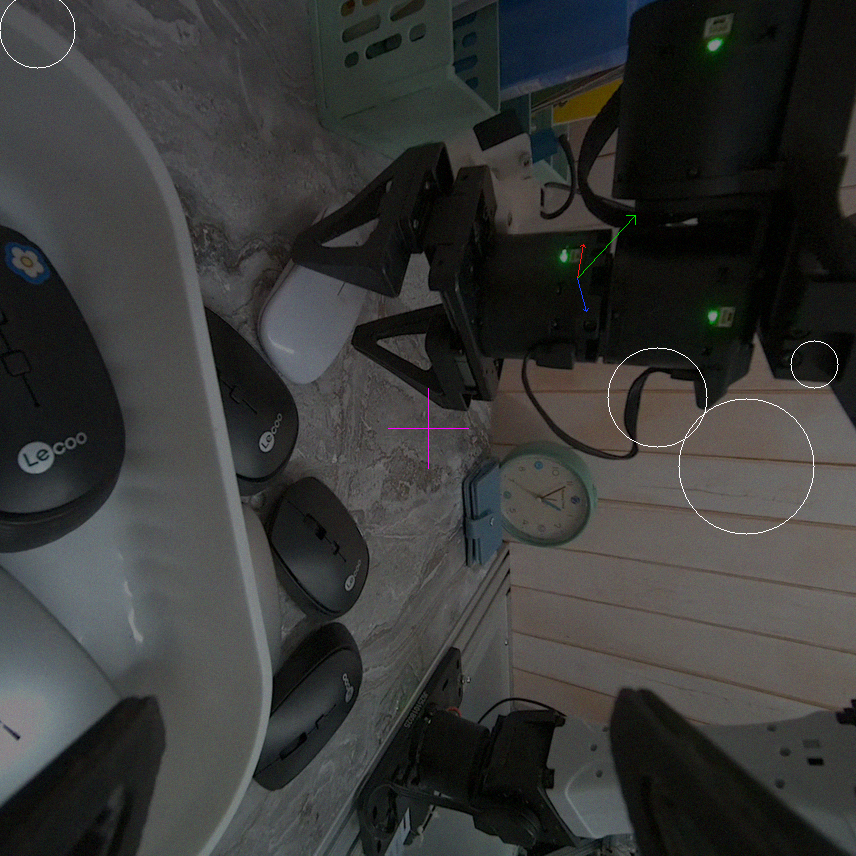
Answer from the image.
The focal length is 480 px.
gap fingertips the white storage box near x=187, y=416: 109 mm
